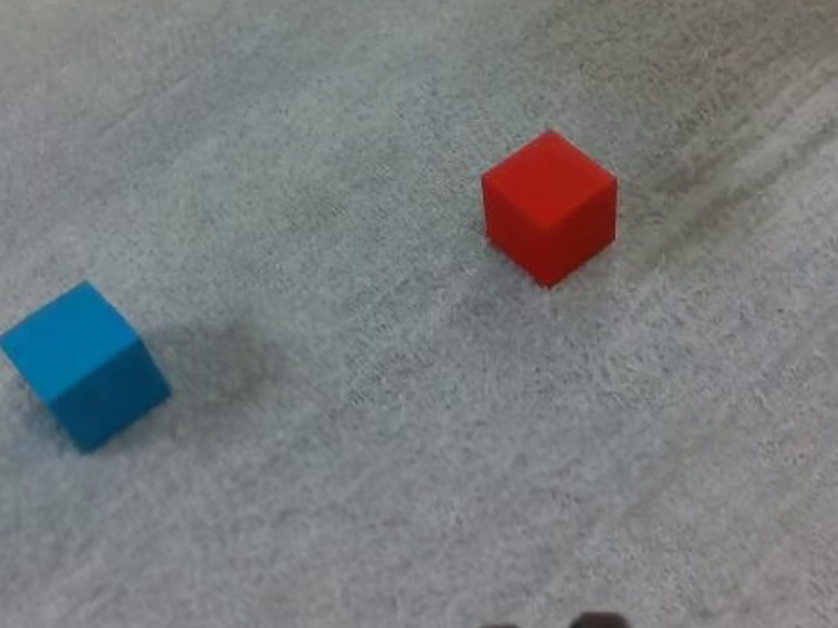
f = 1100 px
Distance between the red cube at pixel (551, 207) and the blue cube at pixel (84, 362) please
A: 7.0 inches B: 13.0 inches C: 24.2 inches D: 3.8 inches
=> A
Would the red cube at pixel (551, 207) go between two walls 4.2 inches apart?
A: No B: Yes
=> B
